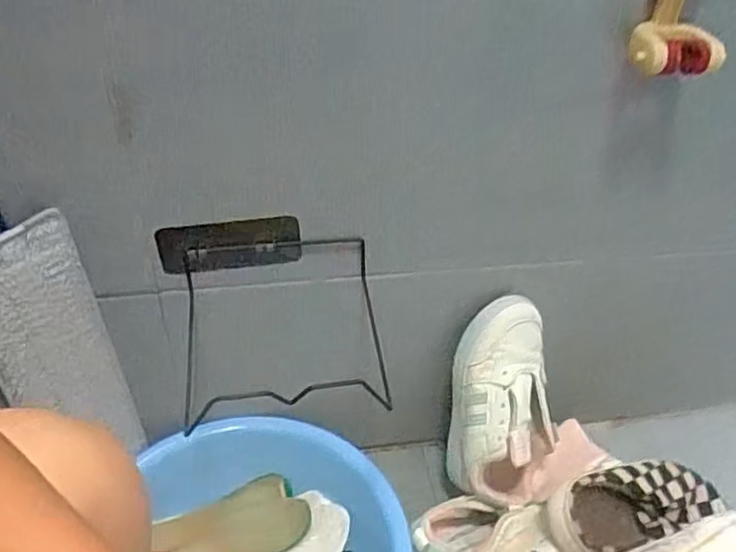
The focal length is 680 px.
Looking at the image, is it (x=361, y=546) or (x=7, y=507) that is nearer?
(x=7, y=507)

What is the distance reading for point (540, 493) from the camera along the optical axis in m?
0.769

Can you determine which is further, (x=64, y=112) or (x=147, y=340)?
(x=147, y=340)

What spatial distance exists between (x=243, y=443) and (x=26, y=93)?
42.9cm

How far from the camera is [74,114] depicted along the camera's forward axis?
0.590 m

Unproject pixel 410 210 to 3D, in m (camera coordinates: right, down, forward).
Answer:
(0.043, -0.065, 0.679)

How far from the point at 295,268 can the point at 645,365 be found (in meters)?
0.507

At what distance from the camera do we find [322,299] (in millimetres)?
721

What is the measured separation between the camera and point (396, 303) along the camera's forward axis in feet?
2.432

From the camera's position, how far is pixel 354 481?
0.768 metres

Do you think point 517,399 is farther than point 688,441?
No

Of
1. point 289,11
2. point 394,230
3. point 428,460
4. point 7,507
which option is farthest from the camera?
point 428,460

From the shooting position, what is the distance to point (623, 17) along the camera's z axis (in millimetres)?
594

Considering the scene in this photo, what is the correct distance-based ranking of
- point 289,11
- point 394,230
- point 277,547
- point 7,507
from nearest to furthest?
point 7,507
point 289,11
point 394,230
point 277,547

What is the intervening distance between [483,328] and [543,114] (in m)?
0.235

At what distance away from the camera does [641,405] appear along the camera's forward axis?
0.927 metres

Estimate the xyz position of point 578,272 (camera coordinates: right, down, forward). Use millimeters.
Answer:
(243, -4, 777)

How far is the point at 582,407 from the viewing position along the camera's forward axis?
3.020ft

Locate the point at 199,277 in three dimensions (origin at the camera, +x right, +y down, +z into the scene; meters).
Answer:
(-0.169, 0.001, 0.686)

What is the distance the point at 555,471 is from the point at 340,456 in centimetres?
24.6

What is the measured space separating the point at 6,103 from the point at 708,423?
36.17 inches

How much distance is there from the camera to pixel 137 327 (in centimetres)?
72.2

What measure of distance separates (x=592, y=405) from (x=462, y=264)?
337 millimetres
